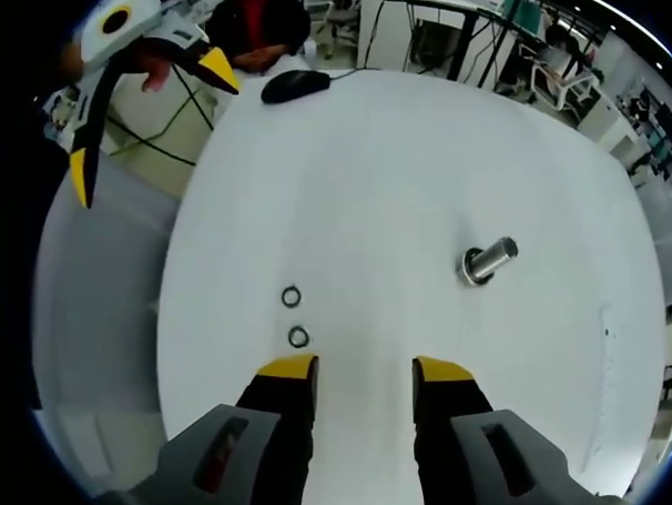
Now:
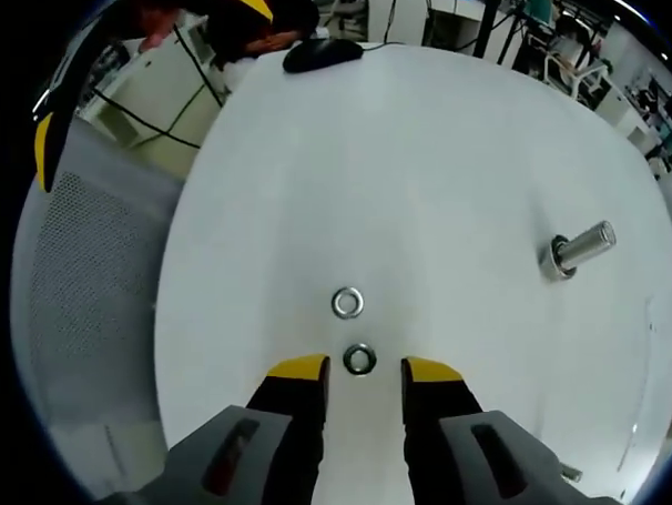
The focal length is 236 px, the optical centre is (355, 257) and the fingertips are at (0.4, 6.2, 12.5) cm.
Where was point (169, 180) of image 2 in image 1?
[167, 198]
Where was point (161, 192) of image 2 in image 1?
[160, 209]
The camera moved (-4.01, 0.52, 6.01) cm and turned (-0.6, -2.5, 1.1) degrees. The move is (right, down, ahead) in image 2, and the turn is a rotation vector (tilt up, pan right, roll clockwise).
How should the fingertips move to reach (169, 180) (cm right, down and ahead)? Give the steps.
Match in image 1: (167, 198)
Lens distortion: too large to triangulate
Estimated depth: about 17.0 cm
Right of the camera: about -18.5 cm
Down from the camera: about -7.7 cm
From the fingertips = (right, down, depth) - fingertips = (-18.5, -7.7, 17.0) - (0.4, 6.2, 12.5) = (-18.9, -13.9, 4.5) cm
Between the fingers? no
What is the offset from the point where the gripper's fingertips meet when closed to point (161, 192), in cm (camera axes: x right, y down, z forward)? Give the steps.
Match in image 1: (160, 209)
Lens distortion: too large to triangulate
Estimated depth: about 16.3 cm
Right of the camera: about -18.7 cm
Down from the camera: about -6.3 cm
From the fingertips = (right, down, depth) - fingertips = (-18.7, -6.3, 16.3) - (0.4, 6.2, 12.5) = (-19.1, -12.5, 3.8) cm
Between the fingers? no
